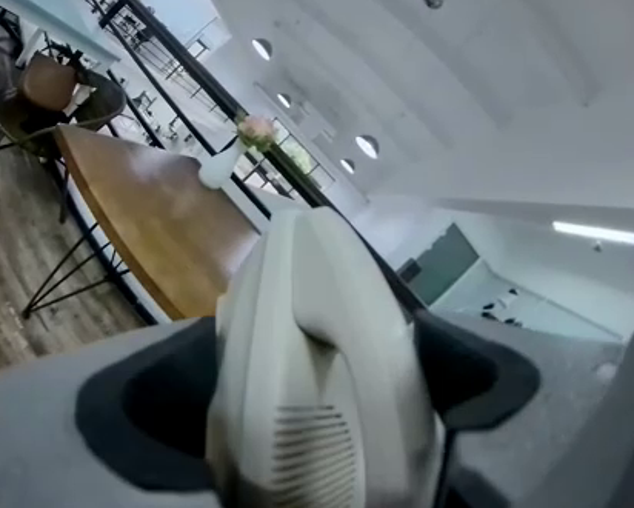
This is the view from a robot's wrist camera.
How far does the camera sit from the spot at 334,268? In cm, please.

8.7cm

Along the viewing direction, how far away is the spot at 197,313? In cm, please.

40.2cm

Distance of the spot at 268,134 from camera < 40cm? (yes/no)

no

